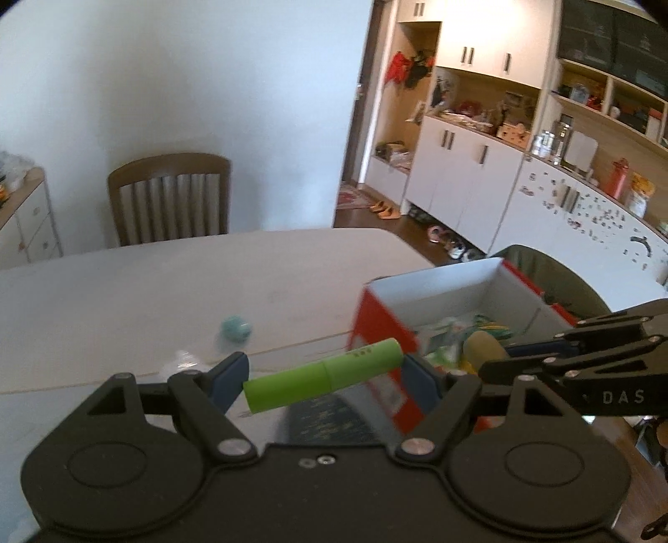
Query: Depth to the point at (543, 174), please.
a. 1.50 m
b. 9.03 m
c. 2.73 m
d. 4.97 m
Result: a. 1.50 m
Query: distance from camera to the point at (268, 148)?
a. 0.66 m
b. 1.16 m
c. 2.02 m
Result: b. 1.16 m
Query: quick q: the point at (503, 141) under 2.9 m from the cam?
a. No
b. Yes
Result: b. Yes
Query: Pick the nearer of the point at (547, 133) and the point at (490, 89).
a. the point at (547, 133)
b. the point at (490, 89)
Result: a. the point at (547, 133)
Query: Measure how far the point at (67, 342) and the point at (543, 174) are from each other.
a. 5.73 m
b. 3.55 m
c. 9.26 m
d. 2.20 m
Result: d. 2.20 m
